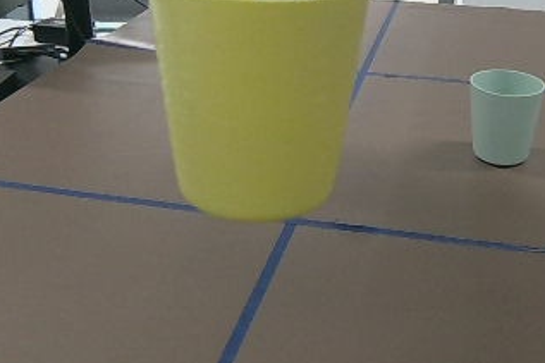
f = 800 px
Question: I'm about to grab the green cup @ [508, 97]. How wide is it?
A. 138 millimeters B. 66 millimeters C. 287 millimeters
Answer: B

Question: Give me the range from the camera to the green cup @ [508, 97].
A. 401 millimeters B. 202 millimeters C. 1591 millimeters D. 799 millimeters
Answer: D

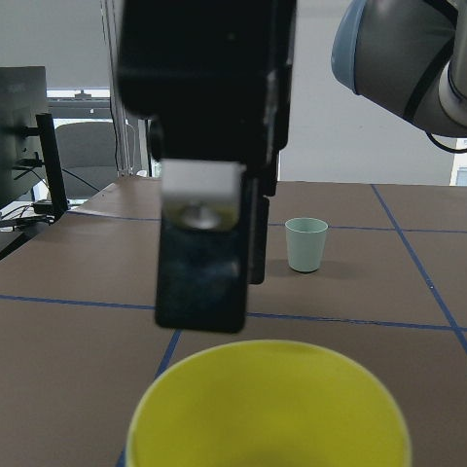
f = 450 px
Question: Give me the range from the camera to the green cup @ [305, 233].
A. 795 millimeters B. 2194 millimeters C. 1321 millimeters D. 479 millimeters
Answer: A

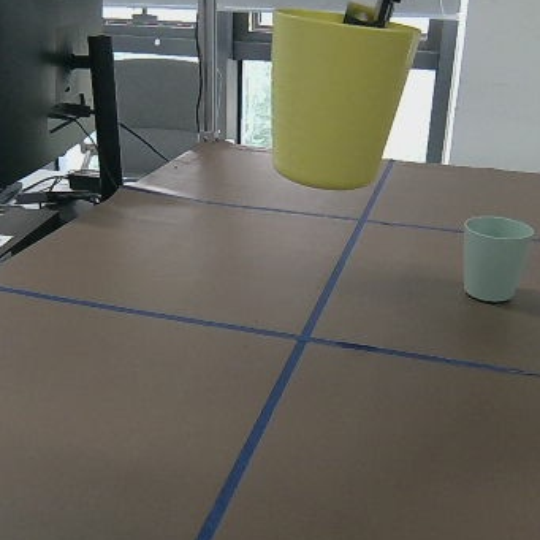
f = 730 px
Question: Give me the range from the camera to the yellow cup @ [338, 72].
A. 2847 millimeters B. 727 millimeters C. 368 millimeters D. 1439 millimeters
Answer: C

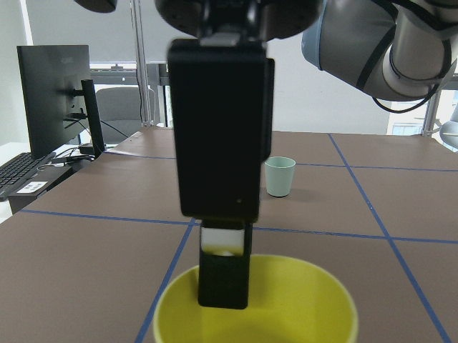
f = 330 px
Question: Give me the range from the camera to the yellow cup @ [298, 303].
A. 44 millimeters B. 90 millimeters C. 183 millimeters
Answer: C

